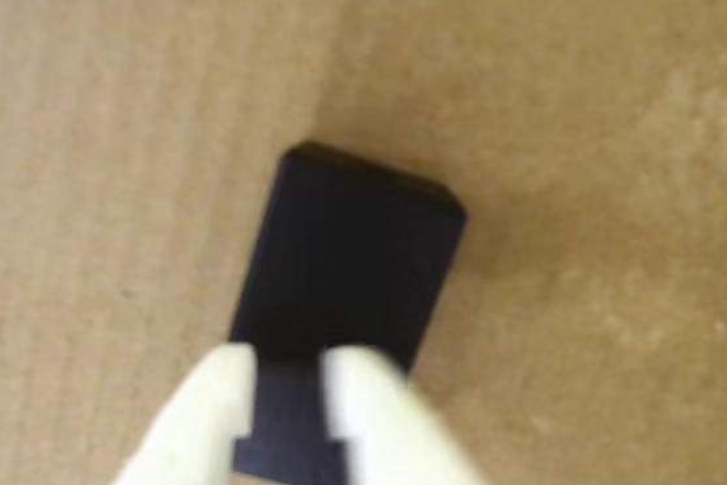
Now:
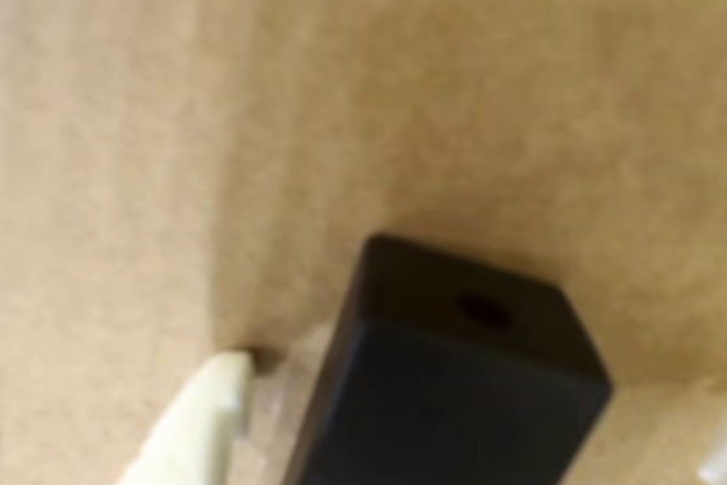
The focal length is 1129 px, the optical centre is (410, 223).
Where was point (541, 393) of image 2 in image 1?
[428, 203]
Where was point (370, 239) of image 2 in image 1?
[302, 142]
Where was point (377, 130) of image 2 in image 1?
[307, 57]
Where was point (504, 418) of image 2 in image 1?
[402, 224]
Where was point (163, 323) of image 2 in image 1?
[142, 219]
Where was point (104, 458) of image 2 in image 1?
[84, 350]
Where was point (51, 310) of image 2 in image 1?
[57, 207]
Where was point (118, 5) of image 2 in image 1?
out of view
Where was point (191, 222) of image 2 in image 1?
[170, 131]
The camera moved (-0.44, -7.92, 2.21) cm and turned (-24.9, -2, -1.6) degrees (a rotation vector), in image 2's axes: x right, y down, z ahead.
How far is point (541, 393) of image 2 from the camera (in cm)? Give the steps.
Match in image 1: (428, 203)
Lens distortion: small
Without the rotation = (428, 203) rotated by (24.9, 2, 1.6) degrees = (480, -325)
Parallax in y = -325 - 393 = -718 px
Pixels from centre = -325 - 223 = -548 px
Depth = (focal length * move down - pixels from centre * move ahead) / parallax = (1129 * (-7.92) - (-548) * 2.21) / (-718) = (-8941.68 - (-1211.08)) / (-718) = -7730.6 / (-718) = 10.8 cm
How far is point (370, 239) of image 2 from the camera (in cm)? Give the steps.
Match in image 1: (302, 142)
Lens distortion: small
Without the rotation = (302, 142) rotated by (24.9, 2, 1.6) degrees = (340, -405)
Parallax in y = -405 - 239 = -644 px
Pixels from centre = -405 - 223 = -628 px
Depth = (focal length * move down - pixels from centre * move ahead) / parallax = (1129 * (-7.92) - (-628) * 2.21) / (-644) = (-8941.68 - (-1387.88)) / (-644) = -7553.8 / (-644) = 11.7 cm
